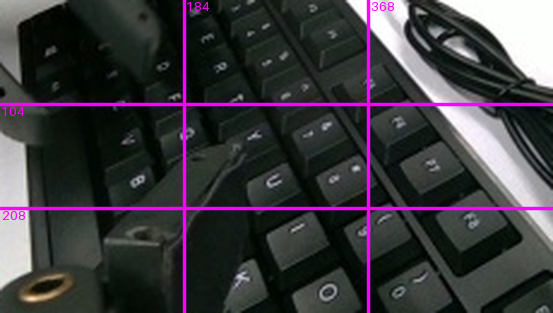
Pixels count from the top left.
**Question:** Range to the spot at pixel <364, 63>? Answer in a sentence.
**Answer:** The scene depth at the spot at pixel <364, 63> is 0.174 m.

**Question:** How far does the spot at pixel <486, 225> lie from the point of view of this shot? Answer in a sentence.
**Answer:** Seen from the camera, the spot at pixel <486, 225> lies at a depth of 0.124 m.

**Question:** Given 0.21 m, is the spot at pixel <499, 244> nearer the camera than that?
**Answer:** yes

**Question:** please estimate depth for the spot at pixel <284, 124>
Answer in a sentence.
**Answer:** From the lens, the spot at pixel <284, 124> is about 0.166 m away.

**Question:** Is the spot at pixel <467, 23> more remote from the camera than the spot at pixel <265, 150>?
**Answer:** yes

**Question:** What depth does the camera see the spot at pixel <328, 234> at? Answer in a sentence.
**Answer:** The distance between the lens and the spot at pixel <328, 234> is 0.142 m.

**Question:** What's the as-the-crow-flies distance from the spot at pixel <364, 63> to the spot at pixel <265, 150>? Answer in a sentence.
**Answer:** The vector from the spot at pixel <364, 63> to the spot at pixel <265, 150> has a length of 0.046 m.

